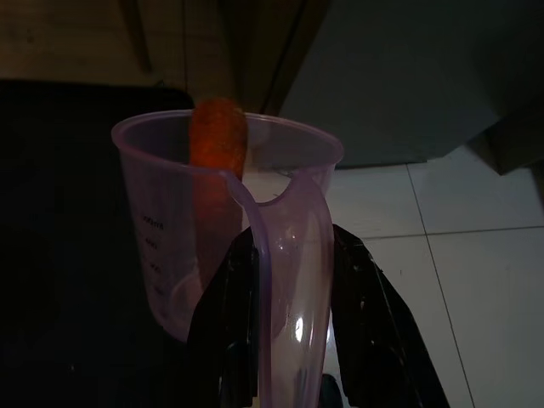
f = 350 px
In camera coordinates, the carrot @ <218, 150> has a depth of 145 mm.
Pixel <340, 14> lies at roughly 403 mm from the camera.
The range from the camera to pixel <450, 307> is 818 mm.
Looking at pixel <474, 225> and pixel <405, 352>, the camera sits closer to pixel <405, 352>.
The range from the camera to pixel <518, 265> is 904 mm.
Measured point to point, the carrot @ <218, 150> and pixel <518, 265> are 1026 mm apart.
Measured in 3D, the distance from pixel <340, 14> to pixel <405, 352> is 423 mm.
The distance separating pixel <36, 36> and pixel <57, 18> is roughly 72 mm.
